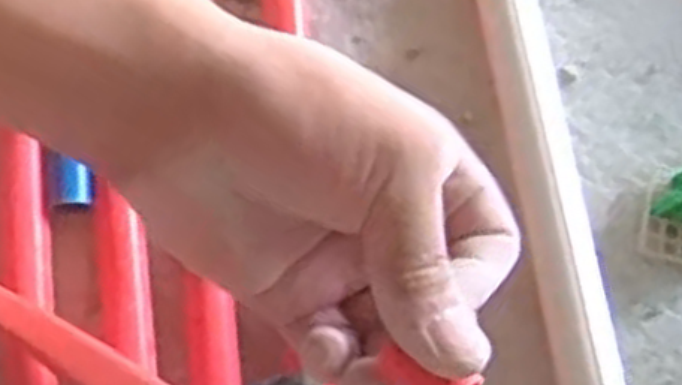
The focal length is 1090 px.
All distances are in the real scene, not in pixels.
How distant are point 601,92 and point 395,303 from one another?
0.24 m

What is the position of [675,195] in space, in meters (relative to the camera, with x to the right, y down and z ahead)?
(0.143, 0.001, 0.480)

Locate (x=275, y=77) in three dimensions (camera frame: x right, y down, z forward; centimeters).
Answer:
(-1.9, -3.3, 31.0)

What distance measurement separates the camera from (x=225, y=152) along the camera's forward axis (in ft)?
1.03

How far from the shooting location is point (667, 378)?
1.547ft

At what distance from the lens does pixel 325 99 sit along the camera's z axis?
310mm

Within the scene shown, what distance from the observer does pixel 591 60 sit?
1.721 feet

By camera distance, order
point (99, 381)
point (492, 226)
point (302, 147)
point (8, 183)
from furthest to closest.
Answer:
point (8, 183) > point (99, 381) > point (492, 226) > point (302, 147)

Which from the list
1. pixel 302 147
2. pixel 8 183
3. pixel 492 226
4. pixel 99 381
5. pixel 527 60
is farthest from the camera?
pixel 527 60

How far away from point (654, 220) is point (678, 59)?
86 millimetres

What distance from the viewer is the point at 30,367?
42.2cm

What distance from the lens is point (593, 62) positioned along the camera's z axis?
0.52 metres

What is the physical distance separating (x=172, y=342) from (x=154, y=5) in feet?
0.66

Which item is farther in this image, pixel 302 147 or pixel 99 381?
pixel 99 381

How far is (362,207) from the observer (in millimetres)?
313

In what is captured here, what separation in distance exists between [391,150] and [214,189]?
0.05m

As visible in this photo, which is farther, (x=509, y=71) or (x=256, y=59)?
(x=509, y=71)

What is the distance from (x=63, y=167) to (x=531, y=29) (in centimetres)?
22.1

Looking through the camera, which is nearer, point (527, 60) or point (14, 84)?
point (14, 84)

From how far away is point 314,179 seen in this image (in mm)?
312

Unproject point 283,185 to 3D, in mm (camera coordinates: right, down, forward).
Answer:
(-17, -2, 315)

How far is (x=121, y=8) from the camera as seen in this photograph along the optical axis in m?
0.31
